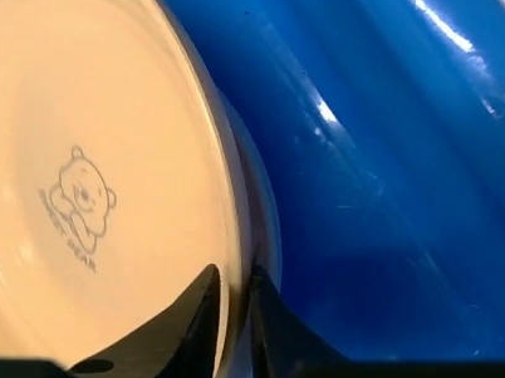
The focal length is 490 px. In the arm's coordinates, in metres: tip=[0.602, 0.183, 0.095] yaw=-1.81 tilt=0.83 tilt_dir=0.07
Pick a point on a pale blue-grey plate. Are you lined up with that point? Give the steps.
Pale blue-grey plate: at (269, 244)
Where the gripper would land if lowered vertically: (272, 257)
Error right in the picture ≈ -0.001 m
Error up in the picture ≈ 0.005 m
Picture right, in the arm's axes = (cos(yaw), sin(yaw)) = (cos(-1.81), sin(-1.81)) = (-0.237, -0.972)
Picture up, in the arm's axes = (-sin(yaw), cos(yaw)) = (0.972, -0.237)
Move = error right × picture right + error up × picture up = -0.001 × (-0.237, -0.972) + 0.005 × (0.972, -0.237) = (0.005, 0.000) m
New position = tip + move = (0.602, 0.183) + (0.005, 0.000) = (0.607, 0.183) m
Distance to move = √(0.005² + 0.000²) = 0.005 m
Lined up (within 0.02 m)? 0.005 < 0.02, so yes
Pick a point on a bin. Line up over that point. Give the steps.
Bin: at (418, 229)
Where the gripper would land if lowered vertically: (272, 257)
Error right in the picture ≈ 0.052 m
Error up in the picture ≈ 0.010 m
Picture right, in the arm's axes = (cos(yaw), sin(yaw)) = (cos(-1.81), sin(-1.81)) = (-0.237, -0.972)
Picture up, in the arm's axes = (-sin(yaw), cos(yaw)) = (0.972, -0.237)
Move = error right × picture right + error up × picture up = 0.052 × (-0.237, -0.972) + 0.010 × (0.972, -0.237) = (-0.003, -0.053) m
New position = tip + move = (0.602, 0.183) + (-0.003, -0.053) = (0.599, 0.130) m
Distance to move = √((-0.003)² + (-0.053)²) = 0.053 m
Lined up before the move (within 0.02 m)? 0.053 ≥ 0.02, so no
